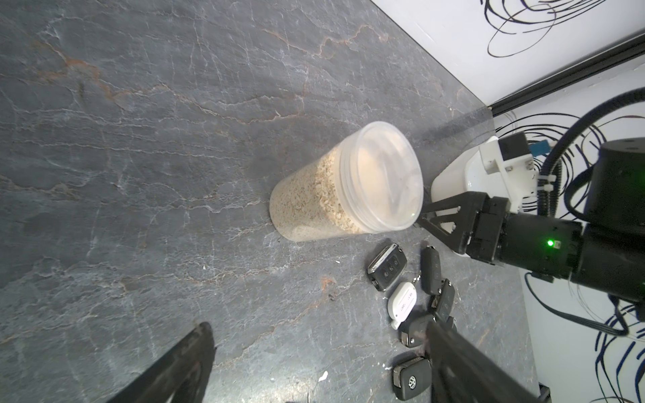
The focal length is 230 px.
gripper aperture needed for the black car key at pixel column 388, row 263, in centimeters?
3.5 centimeters.

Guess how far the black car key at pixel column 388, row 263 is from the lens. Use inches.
10.9 inches.

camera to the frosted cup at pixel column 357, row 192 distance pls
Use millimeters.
121 millimeters.

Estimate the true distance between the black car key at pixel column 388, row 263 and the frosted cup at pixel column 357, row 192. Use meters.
0.184 meters.

